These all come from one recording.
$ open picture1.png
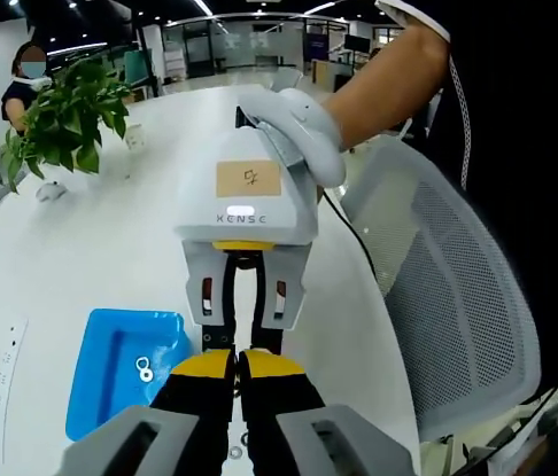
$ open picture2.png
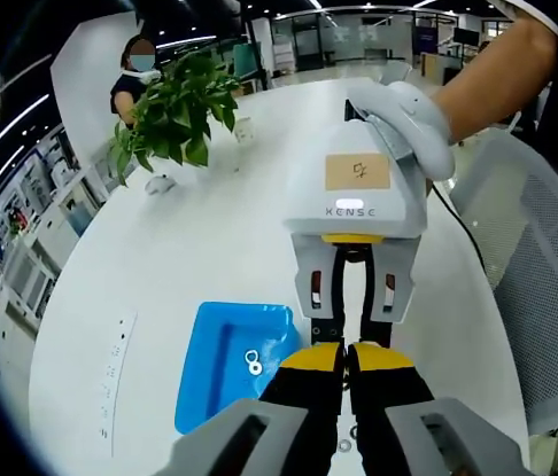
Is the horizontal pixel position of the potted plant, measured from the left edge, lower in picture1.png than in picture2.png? yes
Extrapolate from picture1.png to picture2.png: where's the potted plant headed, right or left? right
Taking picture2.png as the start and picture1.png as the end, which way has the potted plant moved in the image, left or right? left
